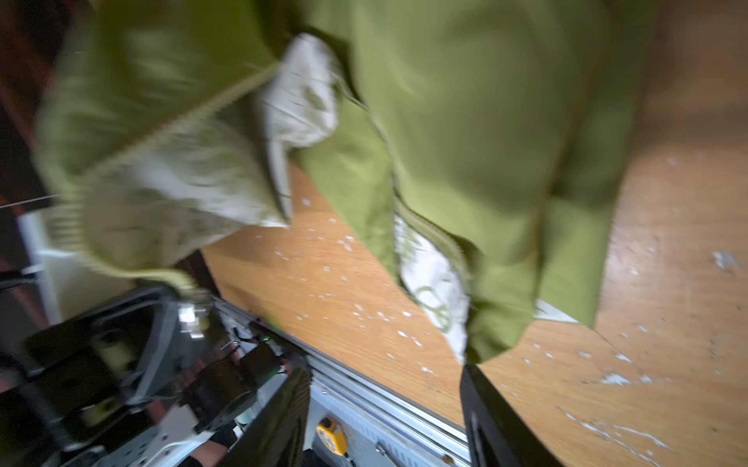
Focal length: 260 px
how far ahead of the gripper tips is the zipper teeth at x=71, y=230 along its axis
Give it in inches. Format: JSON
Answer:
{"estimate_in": 1.3}
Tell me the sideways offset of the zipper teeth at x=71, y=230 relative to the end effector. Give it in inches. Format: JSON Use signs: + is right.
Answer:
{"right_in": -4.8}
